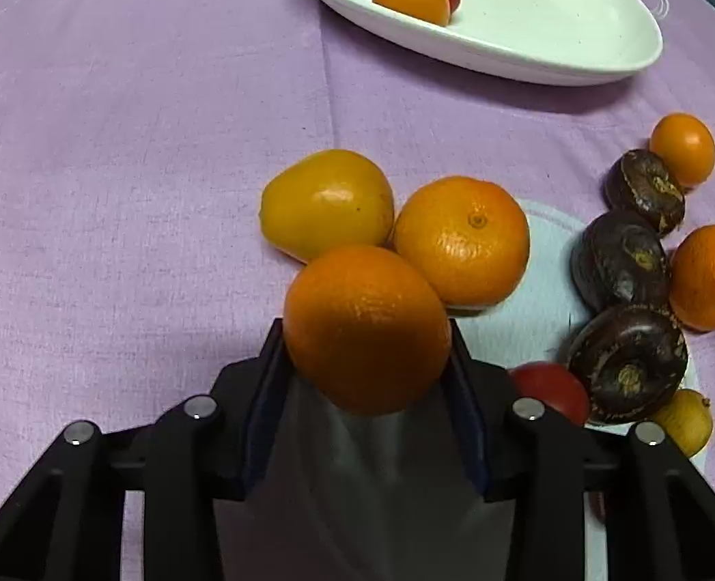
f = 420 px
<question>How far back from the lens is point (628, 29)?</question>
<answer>20.4 cm.</answer>
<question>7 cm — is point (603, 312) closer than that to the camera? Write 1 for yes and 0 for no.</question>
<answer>0</answer>
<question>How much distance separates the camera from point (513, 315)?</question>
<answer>13.9 cm.</answer>
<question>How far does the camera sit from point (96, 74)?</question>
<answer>16.9 cm.</answer>
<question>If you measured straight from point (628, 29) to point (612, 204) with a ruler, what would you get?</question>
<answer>16.8 cm.</answer>
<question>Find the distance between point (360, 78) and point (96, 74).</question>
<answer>14.3 cm.</answer>
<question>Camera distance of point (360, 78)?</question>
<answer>17.8 cm.</answer>
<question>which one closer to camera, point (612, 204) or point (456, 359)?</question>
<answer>Point (456, 359).</answer>
